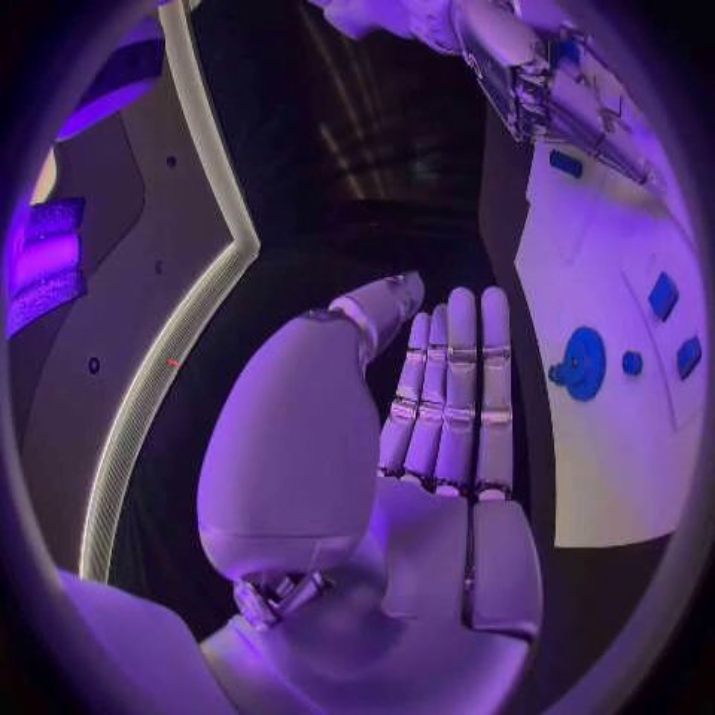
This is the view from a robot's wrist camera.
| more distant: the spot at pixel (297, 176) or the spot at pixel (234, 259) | The spot at pixel (234, 259). |
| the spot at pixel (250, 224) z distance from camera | 54.1 in. |
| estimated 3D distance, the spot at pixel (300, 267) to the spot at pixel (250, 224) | 28.5 in. |
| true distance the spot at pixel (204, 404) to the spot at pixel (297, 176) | 47.3 in. |
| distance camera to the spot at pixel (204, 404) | 33.6 in. |
